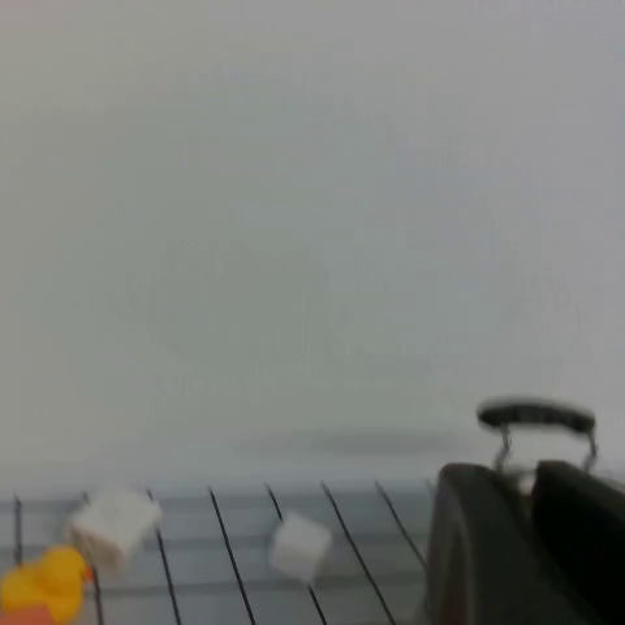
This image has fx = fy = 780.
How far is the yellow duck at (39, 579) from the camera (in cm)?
50.6
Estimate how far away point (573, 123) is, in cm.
55.0
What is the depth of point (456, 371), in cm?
64.5
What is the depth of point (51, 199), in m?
0.501
